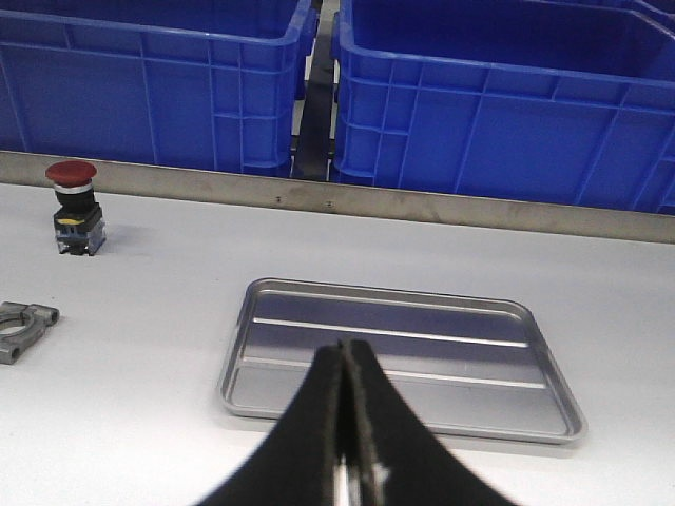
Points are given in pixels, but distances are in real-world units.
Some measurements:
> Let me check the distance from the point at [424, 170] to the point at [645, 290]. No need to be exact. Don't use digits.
twenty-five centimetres
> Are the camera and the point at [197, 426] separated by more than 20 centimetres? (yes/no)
yes
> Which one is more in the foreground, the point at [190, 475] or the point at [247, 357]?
the point at [190, 475]
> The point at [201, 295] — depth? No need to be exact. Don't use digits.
forty-three centimetres
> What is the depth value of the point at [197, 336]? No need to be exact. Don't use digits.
thirty-nine centimetres
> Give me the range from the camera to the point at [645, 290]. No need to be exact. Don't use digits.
fifty-one centimetres
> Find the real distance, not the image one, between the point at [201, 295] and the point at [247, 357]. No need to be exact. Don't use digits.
nine centimetres
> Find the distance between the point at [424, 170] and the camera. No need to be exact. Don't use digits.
fifty-seven centimetres
